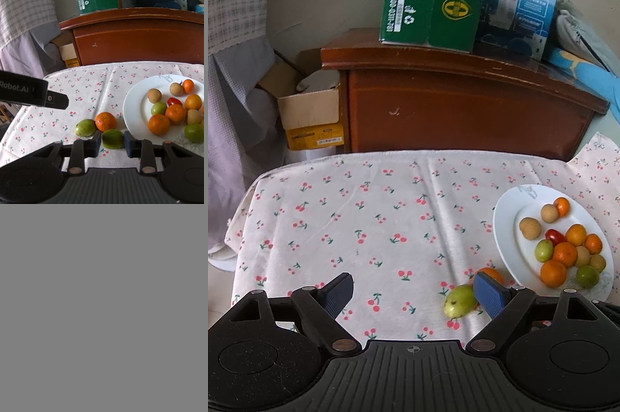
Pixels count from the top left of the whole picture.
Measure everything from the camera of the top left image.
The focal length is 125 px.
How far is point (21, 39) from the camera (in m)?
0.377
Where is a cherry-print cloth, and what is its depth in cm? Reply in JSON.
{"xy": [83, 86], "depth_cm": 31.0}
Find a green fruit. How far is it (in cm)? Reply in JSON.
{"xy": [112, 139], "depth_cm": 13.4}
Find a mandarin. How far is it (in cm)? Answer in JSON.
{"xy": [105, 120], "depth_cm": 18.5}
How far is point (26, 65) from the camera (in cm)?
45.3
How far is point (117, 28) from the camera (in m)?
0.289
